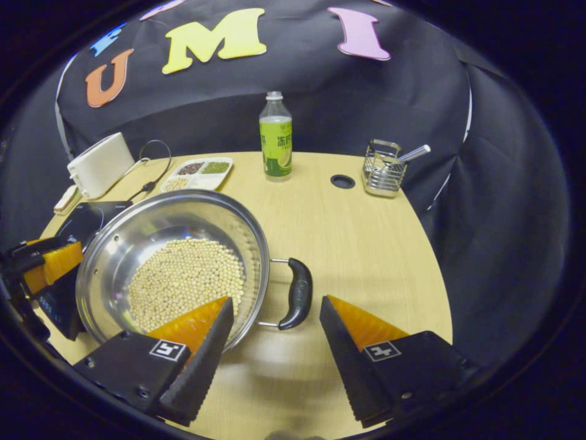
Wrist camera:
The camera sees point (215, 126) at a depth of 21.4 inches.
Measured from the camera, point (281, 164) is 15.4 inches away.
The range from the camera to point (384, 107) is 19.3 inches.
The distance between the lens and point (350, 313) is 4.4 inches.
